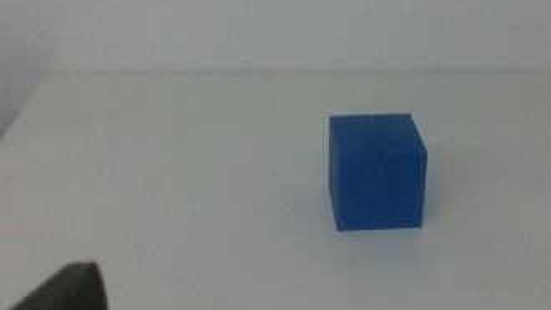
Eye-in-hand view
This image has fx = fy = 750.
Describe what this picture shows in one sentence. A plain blue cube sits on a white surface in front of a pale wall, with a blurry dark shape at the lower left edge.
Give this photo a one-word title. Cube
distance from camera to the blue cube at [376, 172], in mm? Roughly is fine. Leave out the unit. 414
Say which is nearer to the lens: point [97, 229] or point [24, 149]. point [97, 229]
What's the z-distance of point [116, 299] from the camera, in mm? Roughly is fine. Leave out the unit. 395
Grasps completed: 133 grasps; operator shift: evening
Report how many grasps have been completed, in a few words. 133 grasps
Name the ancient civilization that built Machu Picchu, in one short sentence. The Inca built Machu Picchu.
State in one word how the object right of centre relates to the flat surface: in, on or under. On
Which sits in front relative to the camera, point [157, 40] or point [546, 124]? point [546, 124]
